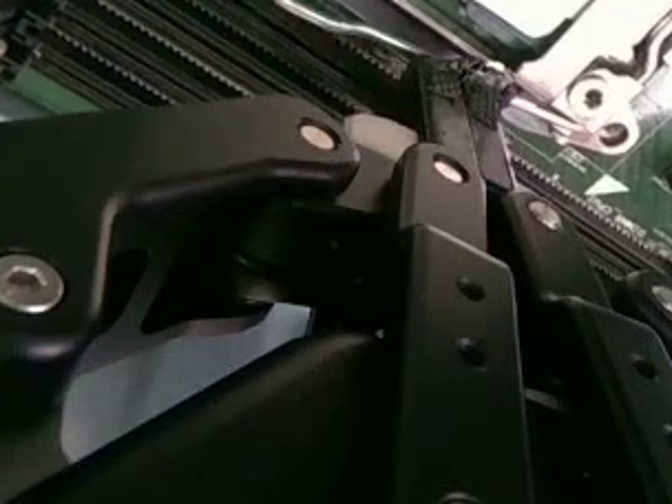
- further back: the spot at <460, 1> or the spot at <195, 321>: The spot at <460, 1>
- the spot at <113, 483> depth: 68 millimeters
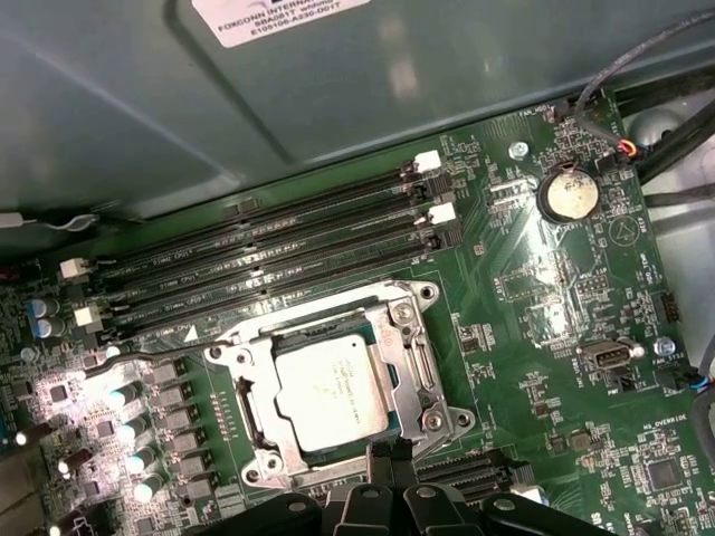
- further back: the spot at <102, 453> or the spot at <329, 515>: The spot at <102, 453>
- the spot at <118, 385> depth: 193 millimeters
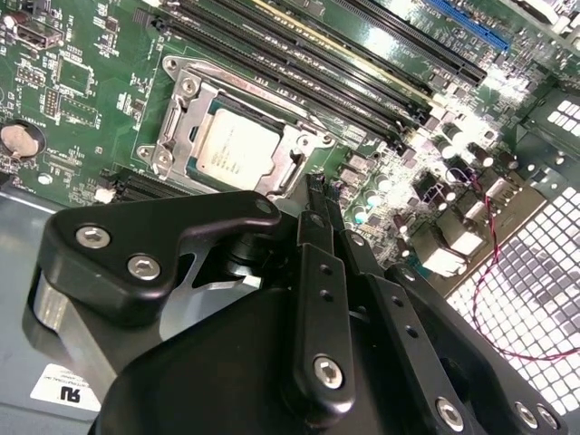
- further back: the spot at <292, 17> or the spot at <115, 237>: The spot at <292, 17>
- the spot at <514, 117> depth: 204 millimeters
